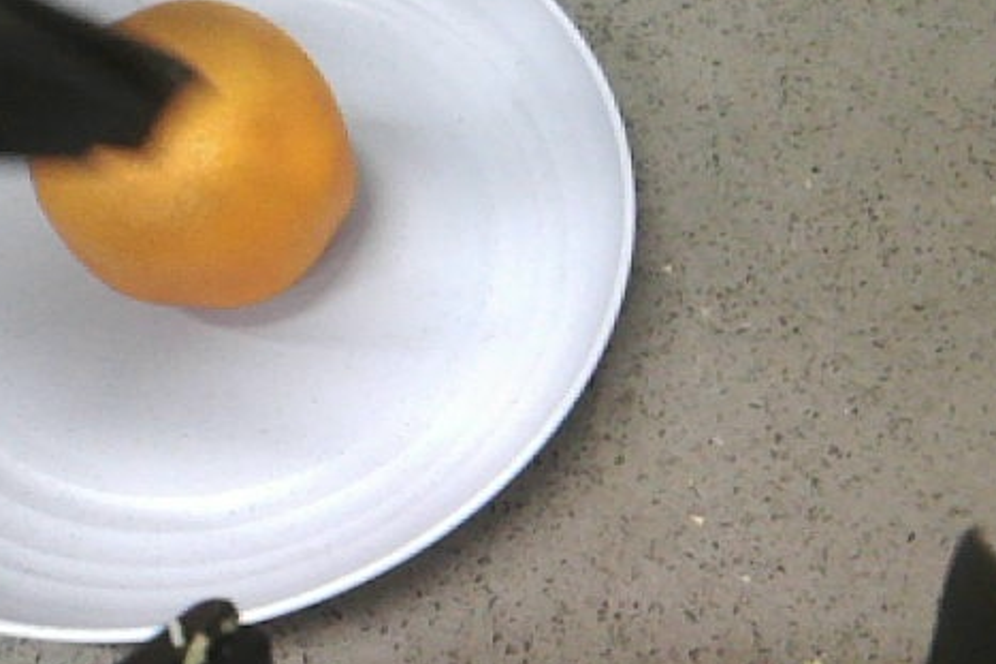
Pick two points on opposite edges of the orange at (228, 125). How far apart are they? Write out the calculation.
True size ≈ 7.1 cm
Opposite edges: (124, 291), (285, 35)
Size in pixels = √((285 - 124)² + (291 - 35)²) = 302 px
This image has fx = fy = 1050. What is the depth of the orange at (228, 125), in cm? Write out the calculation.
Depth = focal length · true size / size in pixels = 1050 · 7.1 / 302 = 24.7 cm
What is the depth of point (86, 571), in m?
0.238
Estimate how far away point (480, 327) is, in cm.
28.0
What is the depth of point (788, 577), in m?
0.261
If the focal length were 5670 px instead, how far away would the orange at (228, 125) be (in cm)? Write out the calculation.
Depth = focal length · true size / size in pixels = 5670 · 7.1 / 302 = 133.3 cm
